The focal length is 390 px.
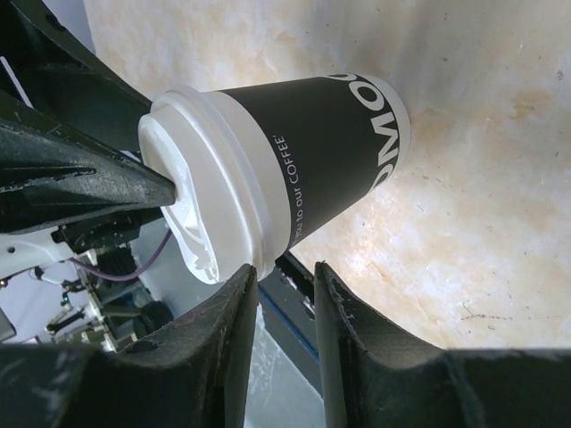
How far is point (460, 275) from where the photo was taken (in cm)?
21.3

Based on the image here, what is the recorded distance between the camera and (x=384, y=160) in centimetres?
19.1

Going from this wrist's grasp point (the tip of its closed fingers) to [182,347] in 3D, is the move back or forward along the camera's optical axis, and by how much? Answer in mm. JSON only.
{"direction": "back", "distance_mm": 77}

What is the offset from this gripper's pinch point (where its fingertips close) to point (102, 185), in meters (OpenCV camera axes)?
(-0.079, -0.034, 0.020)

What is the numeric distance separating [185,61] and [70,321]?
303.0cm

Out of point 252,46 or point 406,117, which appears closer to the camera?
point 406,117

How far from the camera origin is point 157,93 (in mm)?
462

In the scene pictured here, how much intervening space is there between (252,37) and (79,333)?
3.38 metres

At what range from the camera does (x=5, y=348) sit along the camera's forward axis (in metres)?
0.03

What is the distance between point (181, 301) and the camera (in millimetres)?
759

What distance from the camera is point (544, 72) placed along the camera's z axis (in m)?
0.14

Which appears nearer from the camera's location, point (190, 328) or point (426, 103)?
point (190, 328)

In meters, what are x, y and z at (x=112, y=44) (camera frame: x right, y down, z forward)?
(-0.229, -0.226, 0.517)

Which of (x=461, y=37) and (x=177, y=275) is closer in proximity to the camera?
(x=461, y=37)

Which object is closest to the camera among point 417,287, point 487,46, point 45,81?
point 487,46

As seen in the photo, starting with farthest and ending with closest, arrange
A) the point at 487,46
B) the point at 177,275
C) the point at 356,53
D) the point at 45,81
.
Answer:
the point at 177,275, the point at 356,53, the point at 45,81, the point at 487,46

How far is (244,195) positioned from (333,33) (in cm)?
13.5

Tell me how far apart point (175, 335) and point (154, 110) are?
107mm

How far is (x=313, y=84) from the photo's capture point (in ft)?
0.60

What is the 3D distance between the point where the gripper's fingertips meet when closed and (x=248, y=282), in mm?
28

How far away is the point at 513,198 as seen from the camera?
0.569 ft

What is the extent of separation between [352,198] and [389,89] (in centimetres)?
6.2

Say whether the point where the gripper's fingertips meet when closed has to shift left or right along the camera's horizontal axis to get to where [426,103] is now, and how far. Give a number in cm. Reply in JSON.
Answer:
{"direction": "right", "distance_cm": 7.0}

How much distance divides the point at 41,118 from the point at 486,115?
0.606 ft

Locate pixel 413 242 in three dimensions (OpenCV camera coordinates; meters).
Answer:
(0.078, 0.018, 0.233)

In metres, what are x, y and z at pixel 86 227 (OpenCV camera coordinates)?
(-0.214, 0.015, 0.417)

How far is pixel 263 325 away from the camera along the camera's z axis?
46.4 cm
